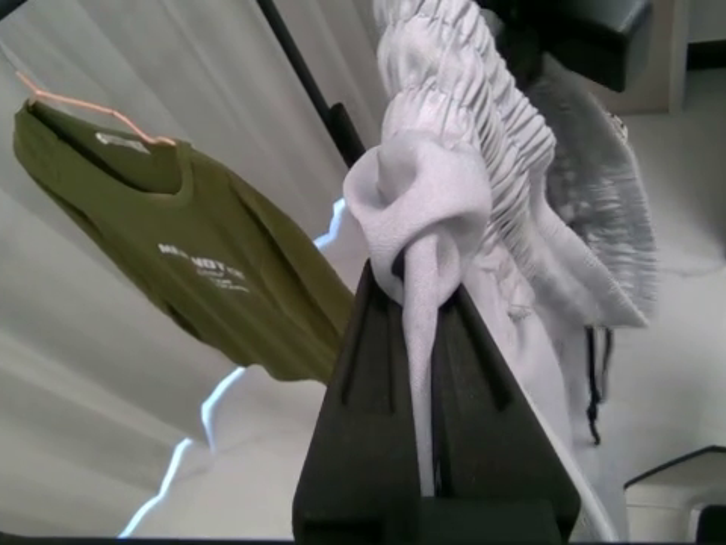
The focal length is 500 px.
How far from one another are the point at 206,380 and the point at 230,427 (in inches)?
6.23

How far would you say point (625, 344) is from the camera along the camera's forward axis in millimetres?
1141

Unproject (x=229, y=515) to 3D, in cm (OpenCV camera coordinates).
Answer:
(-35.2, 64.1, 127.8)

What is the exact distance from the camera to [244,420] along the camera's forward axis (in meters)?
1.453

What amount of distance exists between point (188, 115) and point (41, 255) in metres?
0.487

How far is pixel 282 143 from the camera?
5.049 ft

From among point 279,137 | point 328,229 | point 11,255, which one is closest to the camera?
point 11,255

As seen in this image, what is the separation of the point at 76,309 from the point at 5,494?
430 millimetres

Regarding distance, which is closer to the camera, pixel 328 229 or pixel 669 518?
pixel 669 518

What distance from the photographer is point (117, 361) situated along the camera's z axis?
122.9cm

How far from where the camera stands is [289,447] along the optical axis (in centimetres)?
133.2

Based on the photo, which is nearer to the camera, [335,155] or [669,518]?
[669,518]

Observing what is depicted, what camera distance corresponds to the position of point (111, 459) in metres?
1.266

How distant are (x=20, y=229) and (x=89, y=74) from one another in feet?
1.189

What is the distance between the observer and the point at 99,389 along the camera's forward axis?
119.5 cm

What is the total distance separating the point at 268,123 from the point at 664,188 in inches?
45.76

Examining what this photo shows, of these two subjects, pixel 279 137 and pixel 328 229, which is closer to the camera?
pixel 279 137

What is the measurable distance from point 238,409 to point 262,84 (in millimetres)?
976

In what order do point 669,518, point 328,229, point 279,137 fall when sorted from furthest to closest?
point 328,229 > point 279,137 > point 669,518

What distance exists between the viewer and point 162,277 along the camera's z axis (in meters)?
0.672

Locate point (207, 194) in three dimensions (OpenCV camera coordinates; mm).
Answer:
(-177, -89, 559)

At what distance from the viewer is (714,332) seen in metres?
1.089

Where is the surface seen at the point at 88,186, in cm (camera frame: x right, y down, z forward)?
(-31.4, -9.8, 55.7)
